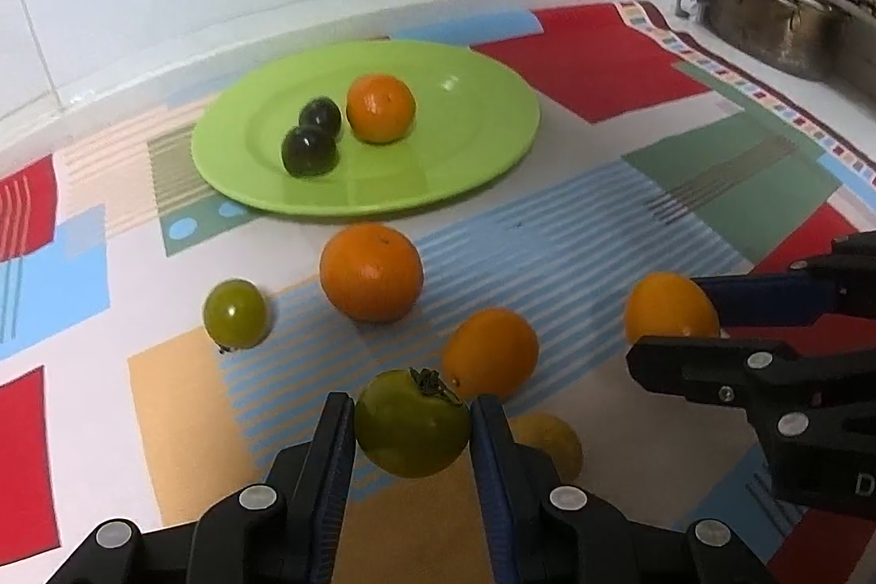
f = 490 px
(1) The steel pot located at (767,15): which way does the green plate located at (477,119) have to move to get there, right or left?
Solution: Right.
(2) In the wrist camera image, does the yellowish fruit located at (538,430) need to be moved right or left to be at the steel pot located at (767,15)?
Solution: Right.
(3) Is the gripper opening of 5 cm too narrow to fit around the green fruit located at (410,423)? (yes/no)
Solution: No.
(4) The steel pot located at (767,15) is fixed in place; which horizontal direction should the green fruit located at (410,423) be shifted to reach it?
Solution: Right.
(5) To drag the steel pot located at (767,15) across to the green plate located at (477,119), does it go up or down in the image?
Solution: Down.
